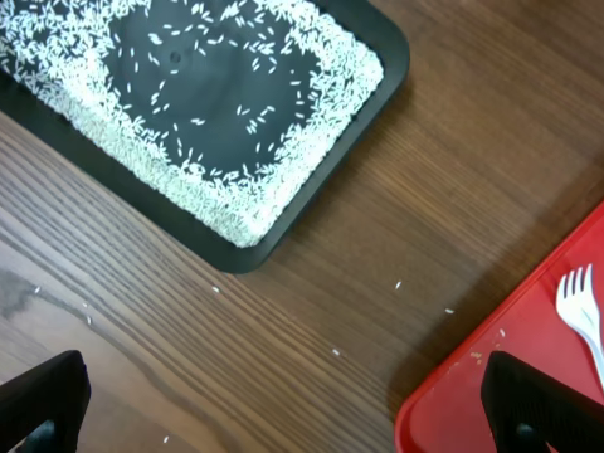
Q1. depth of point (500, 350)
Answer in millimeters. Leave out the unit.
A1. 315

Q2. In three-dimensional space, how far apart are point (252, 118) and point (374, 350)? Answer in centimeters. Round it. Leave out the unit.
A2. 20

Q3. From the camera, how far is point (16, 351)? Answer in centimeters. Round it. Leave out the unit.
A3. 33

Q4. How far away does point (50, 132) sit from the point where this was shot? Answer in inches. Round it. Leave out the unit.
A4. 11

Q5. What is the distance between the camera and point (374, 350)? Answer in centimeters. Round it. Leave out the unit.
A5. 32

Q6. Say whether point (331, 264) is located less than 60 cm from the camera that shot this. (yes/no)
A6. yes

